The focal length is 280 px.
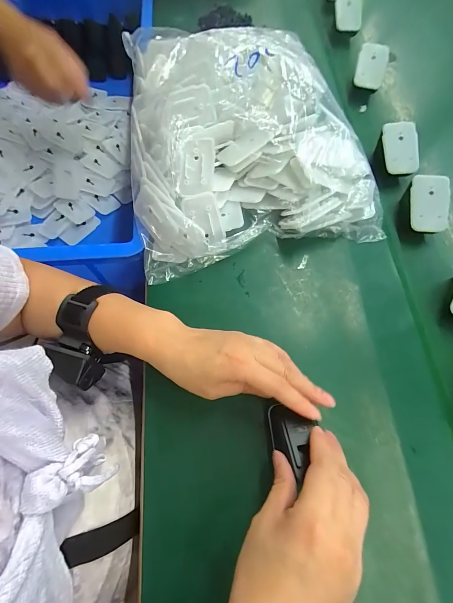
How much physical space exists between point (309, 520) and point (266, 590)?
0.044 m

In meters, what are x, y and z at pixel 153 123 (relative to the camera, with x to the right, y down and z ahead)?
(-0.082, -0.200, 0.320)

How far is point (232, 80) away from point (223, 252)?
0.194 m

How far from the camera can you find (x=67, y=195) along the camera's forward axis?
1.638 feet

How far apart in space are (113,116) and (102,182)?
155 mm

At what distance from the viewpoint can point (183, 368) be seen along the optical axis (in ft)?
0.803

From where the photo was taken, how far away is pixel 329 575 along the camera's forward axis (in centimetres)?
16.3

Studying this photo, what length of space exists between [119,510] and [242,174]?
38.9 centimetres

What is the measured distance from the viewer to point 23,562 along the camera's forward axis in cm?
16.3

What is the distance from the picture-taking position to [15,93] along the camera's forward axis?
521 millimetres

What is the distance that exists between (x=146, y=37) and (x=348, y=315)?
400 millimetres

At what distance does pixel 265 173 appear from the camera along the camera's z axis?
337mm

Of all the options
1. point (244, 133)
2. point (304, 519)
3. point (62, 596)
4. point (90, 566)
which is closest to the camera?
point (304, 519)

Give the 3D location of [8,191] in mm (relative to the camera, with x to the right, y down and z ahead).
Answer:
(-358, -182, 469)

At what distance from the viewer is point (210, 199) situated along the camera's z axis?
324mm

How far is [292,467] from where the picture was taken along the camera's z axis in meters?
0.233

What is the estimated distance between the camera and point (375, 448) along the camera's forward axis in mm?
273

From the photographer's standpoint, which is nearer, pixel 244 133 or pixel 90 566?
pixel 90 566

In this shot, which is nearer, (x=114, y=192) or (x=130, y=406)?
(x=130, y=406)

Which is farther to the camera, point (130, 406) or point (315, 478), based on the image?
point (130, 406)

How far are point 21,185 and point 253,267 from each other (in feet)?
1.441

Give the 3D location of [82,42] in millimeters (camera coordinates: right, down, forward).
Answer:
(-282, -506, 556)

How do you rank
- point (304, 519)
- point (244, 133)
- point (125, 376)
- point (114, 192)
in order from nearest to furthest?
point (304, 519)
point (244, 133)
point (125, 376)
point (114, 192)
